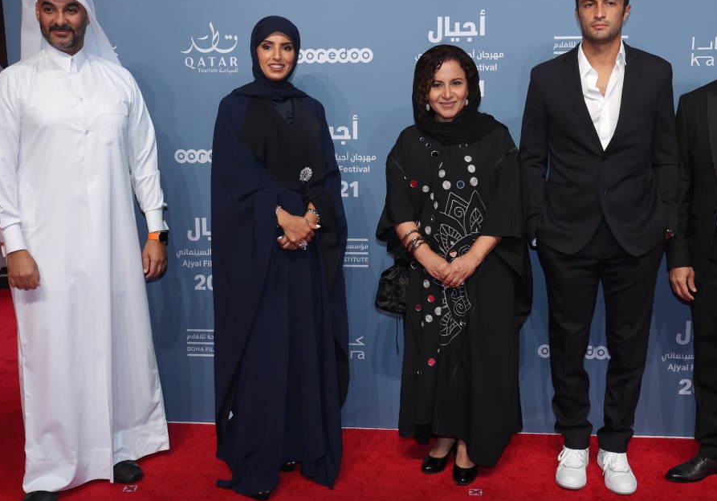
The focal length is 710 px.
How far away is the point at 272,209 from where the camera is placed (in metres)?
3.02

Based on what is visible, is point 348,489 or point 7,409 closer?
point 348,489

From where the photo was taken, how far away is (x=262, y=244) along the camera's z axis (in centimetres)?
303

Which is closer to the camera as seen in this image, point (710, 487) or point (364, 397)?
point (710, 487)

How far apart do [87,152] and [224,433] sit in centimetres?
140

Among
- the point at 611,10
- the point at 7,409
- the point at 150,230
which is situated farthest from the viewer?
the point at 7,409

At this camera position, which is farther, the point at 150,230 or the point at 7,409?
the point at 7,409

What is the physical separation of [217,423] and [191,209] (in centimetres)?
114

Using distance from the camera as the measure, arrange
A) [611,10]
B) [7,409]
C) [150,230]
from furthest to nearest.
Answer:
[7,409] > [150,230] > [611,10]

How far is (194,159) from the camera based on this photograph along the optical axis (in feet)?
12.1

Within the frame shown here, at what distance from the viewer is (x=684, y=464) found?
124 inches

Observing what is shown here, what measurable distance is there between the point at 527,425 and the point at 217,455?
1.58 m

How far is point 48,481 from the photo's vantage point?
3.17m

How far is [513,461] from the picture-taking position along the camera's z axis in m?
3.38

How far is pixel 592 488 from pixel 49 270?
254 cm

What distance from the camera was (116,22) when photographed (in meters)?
3.62

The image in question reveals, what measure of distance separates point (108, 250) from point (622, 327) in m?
2.28

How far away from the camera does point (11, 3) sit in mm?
3628

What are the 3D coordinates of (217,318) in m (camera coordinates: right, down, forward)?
(-0.63, 0.30, 3.18)

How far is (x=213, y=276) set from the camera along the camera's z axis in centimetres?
318

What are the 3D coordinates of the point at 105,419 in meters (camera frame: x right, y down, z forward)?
(-1.13, 0.76, 3.25)

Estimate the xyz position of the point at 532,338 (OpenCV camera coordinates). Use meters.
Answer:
(0.90, 0.45, 3.62)

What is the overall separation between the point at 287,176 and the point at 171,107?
976mm
